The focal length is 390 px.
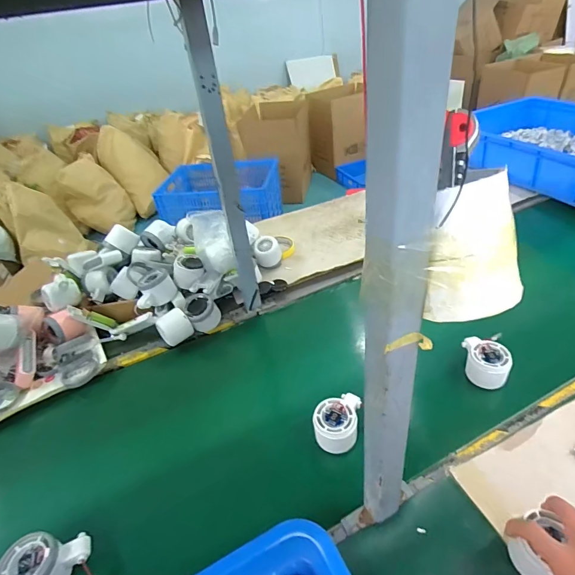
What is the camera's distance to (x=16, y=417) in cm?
64.4

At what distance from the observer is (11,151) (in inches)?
91.71

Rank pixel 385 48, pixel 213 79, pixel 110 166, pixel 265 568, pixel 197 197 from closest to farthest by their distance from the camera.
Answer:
pixel 385 48 < pixel 265 568 < pixel 213 79 < pixel 197 197 < pixel 110 166

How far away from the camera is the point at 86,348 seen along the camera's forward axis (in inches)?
28.55

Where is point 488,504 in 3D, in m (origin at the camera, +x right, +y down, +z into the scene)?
(0.237, 0.254, 0.462)

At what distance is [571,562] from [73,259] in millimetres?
886

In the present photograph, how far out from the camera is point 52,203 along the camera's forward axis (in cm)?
231.3

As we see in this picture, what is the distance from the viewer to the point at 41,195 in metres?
2.24

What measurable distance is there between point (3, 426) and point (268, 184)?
5.790 feet

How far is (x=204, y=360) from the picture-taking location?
744 millimetres

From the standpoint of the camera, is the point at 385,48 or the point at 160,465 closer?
the point at 385,48

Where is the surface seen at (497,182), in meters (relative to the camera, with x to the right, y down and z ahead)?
(0.135, -0.067, 0.243)

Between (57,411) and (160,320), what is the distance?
0.21 meters

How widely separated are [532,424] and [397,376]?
35.5 cm

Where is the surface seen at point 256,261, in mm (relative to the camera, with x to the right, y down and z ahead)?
(-68, -59, 852)

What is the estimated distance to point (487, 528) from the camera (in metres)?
0.45

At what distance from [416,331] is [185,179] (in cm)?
226.0

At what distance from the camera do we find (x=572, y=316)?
800mm

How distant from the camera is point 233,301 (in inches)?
32.04

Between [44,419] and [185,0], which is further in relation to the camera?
[44,419]

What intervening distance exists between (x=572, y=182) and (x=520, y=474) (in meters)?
0.77

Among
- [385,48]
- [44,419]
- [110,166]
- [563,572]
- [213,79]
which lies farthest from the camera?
[110,166]

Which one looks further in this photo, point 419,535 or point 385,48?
point 419,535
